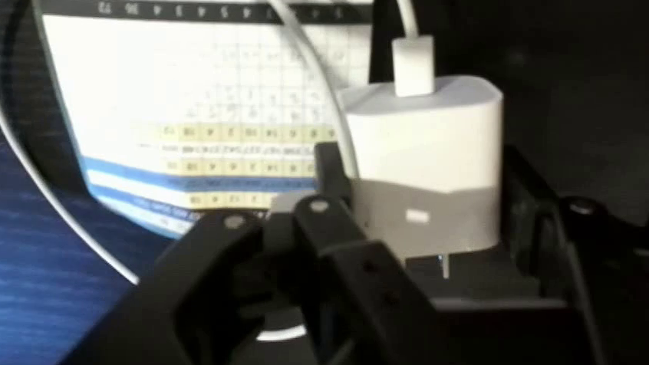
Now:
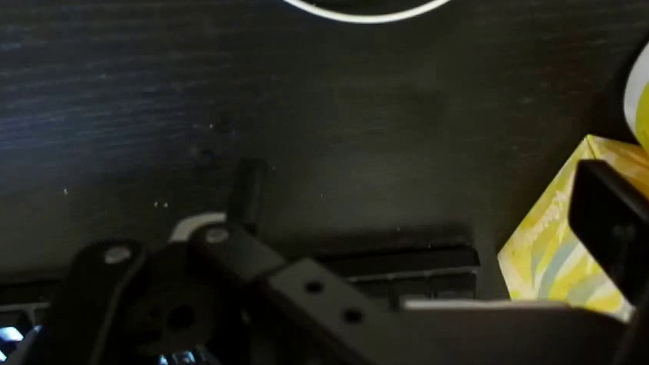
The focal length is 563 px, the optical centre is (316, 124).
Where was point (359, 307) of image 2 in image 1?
on the gripper
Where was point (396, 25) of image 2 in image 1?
hidden
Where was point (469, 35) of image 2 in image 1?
hidden
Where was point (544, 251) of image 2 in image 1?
out of view
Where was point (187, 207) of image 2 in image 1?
out of view
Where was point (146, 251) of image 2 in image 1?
on the gripper
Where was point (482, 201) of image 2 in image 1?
out of view
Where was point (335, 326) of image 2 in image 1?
on the gripper
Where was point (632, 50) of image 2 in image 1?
out of view
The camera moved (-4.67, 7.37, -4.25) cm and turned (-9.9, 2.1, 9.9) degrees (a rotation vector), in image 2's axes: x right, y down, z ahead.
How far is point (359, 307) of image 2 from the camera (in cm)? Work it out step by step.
Same point in image 1: it moves with the camera, so can't triangulate
Depth by eye ~ 8.7 cm
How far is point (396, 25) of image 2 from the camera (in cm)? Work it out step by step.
Same point in image 1: hidden, so can't triangulate
Depth by eye ~ 27.4 cm
